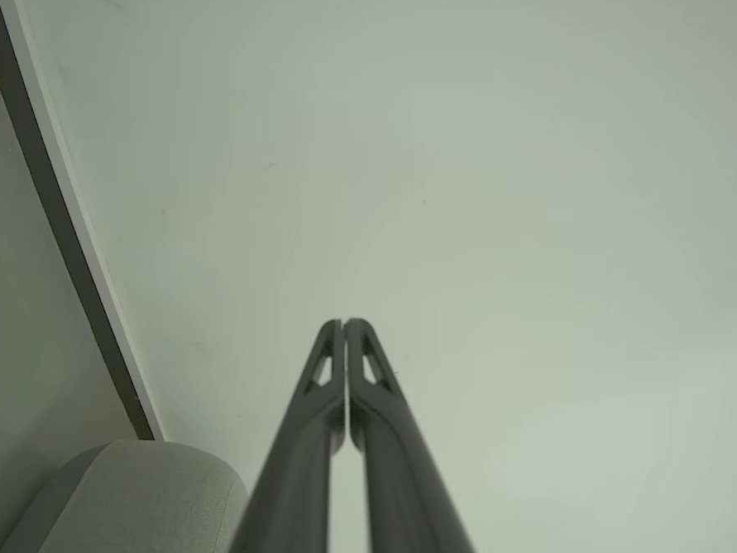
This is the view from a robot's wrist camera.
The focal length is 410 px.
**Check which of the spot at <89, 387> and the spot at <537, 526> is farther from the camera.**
the spot at <537, 526>

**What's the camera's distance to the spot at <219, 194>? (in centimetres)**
approx. 61.5 cm

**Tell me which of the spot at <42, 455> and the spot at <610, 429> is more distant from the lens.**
the spot at <610, 429>

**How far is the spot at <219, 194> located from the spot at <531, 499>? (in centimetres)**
approx. 103.8 cm

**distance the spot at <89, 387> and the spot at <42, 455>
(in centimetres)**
approx. 15.2 cm

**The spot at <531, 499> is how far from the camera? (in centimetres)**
approx. 102.2 cm

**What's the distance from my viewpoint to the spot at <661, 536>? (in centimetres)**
approx. 112.9 cm

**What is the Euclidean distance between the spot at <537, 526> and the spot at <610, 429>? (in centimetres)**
approx. 40.6 cm

